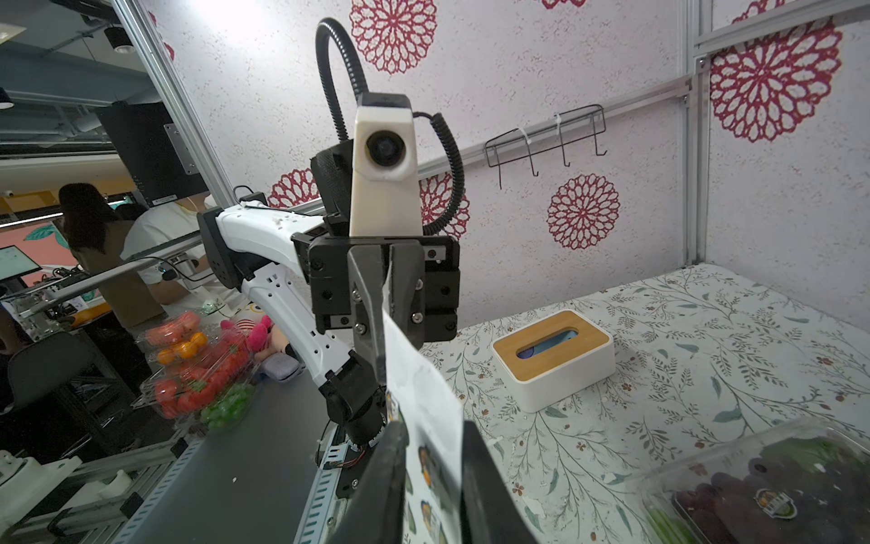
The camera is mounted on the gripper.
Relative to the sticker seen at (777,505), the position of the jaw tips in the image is higher.
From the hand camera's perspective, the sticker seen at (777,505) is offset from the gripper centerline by 182 millimetres down.
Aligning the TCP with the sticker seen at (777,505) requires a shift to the right.
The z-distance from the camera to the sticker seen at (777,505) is 245 millimetres.
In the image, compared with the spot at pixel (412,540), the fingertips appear higher.
